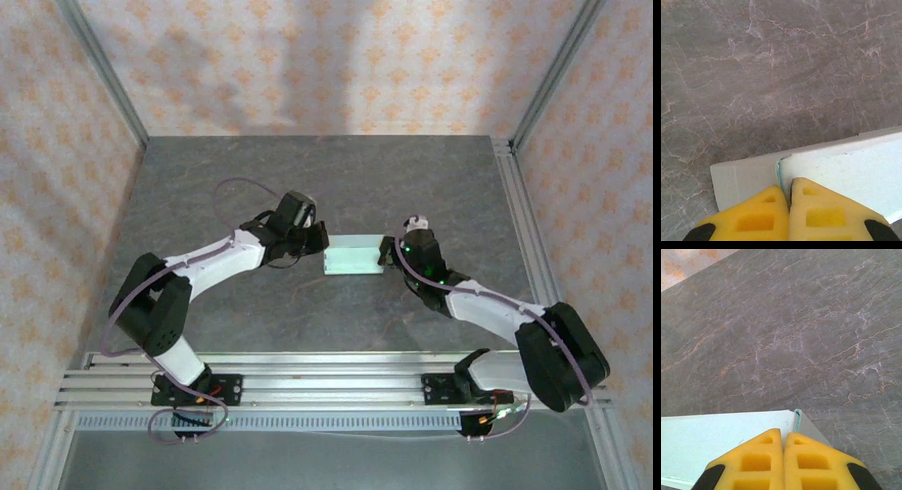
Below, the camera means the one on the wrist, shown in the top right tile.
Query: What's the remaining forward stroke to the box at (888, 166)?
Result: Approx. 0.026 m.
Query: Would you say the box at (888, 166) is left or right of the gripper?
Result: I'd say right.
